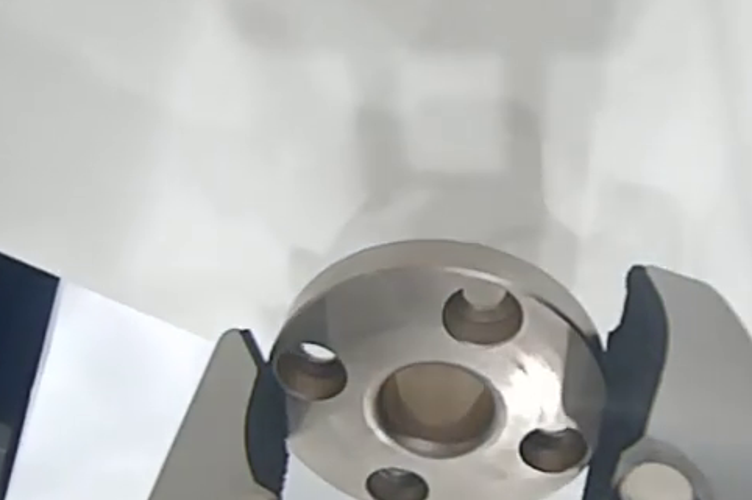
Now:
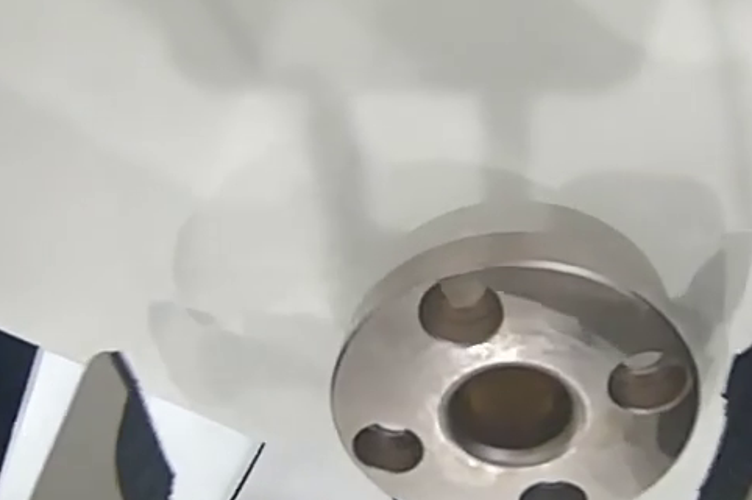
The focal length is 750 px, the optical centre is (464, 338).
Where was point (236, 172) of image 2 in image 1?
[193, 88]
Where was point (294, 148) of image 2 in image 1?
[241, 64]
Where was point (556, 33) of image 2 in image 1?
out of view
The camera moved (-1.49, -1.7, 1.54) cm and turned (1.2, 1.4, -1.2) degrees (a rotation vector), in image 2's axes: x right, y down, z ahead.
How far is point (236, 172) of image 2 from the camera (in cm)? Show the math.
Same point in image 1: (193, 88)
Lens distortion: small
With the camera's turn undone = (193, 88) rotated by (-1.2, -1.4, 1.2) degrees = (179, 97)
Parallax in y = 97 - 172 = -75 px
Pixels from centre = 97 - 338 = -241 px
Depth = (focal length × move down - pixels from centre × move ahead) / parallax = (750 × (-1.7) - (-241) × 1.54) / (-75) = (-1275 - (-371.14)) / (-75) = -903.86 / (-75) = 12.1 cm
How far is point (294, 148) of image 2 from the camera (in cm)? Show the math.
Same point in image 1: (241, 64)
Lens distortion: small
With the camera's turn undone = (241, 64) rotated by (-1.2, -1.4, 1.2) degrees = (228, 75)
Parallax in y = 75 - 148 = -73 px
Pixels from centre = 75 - 338 = -263 px
Depth = (focal length × move down - pixels from centre × move ahead) / parallax = (750 × (-1.7) - (-263) × 1.54) / (-73) = (-1275 - (-405.02)) / (-73) = -869.98 / (-73) = 11.9 cm
